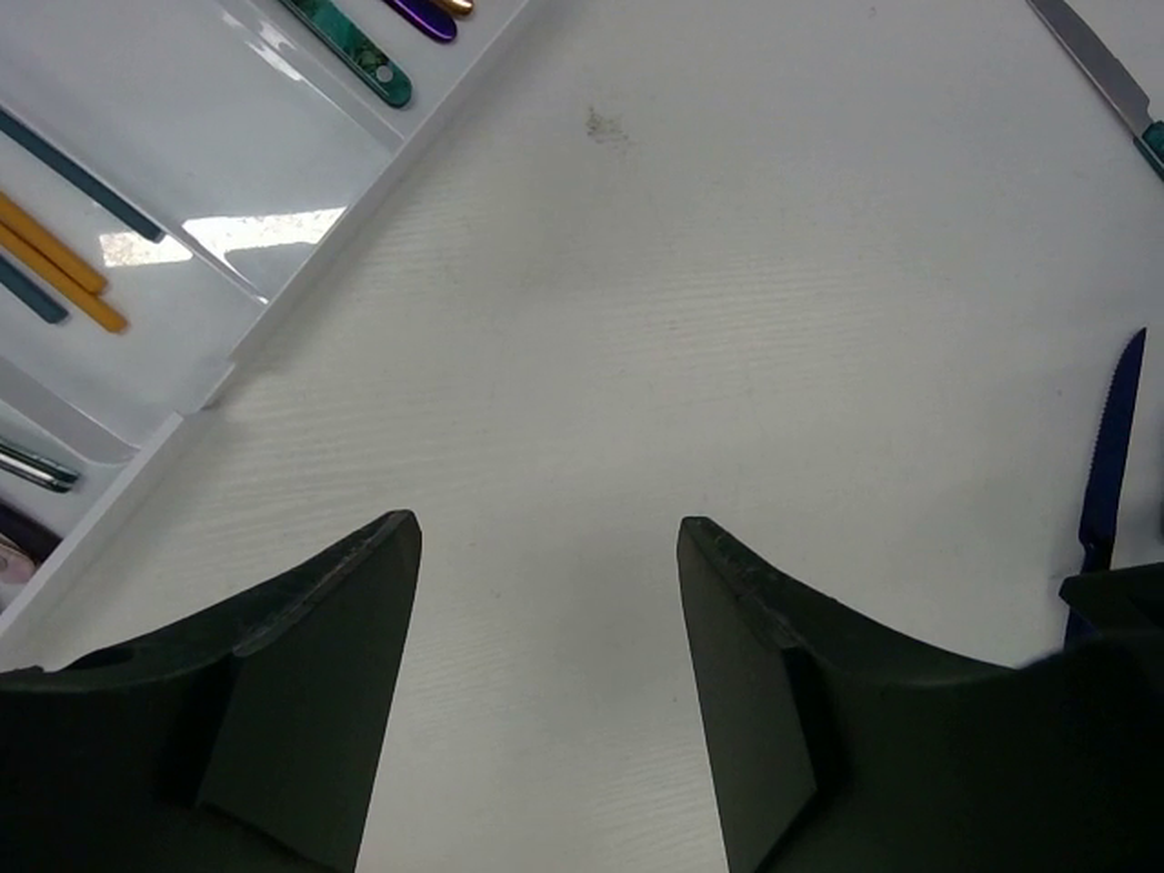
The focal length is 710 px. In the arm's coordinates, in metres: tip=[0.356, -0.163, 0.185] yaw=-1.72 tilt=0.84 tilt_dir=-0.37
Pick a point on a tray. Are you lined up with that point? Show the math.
Tray: pixel (273, 233)
Where the gripper would land, going straight down: (473, 459)
Gap right in the image: about -0.079 m
Gap up in the image: about 0.091 m
Image right, in the arm's axes = (cos(yaw), sin(yaw)) = (cos(-1.72), sin(-1.72)) = (-0.149, -0.989)
Image up, in the arm's axes = (-sin(yaw), cos(yaw)) = (0.989, -0.149)
Move = gap right * image right + gap up * image up = -0.079 * (-0.149, -0.989) + 0.091 * (0.989, -0.149) = (0.102, 0.065) m
Target = tip + move = (0.356, -0.163) + (0.102, 0.065) = (0.458, -0.098) m
Length of the move = sqrt(0.102^2 + 0.065^2) = 0.121 m
Lined up (within 0.02 m)? 0.121 >= 0.02, so no
